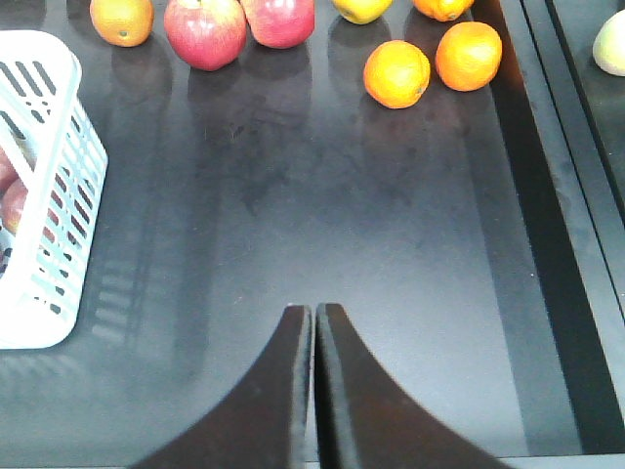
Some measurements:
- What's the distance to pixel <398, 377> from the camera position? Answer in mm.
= 445
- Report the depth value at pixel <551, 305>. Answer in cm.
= 46.6
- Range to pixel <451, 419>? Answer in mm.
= 429
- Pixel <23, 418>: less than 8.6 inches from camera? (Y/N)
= N
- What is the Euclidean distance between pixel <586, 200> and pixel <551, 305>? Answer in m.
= 0.103
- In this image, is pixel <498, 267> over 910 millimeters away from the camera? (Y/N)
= N
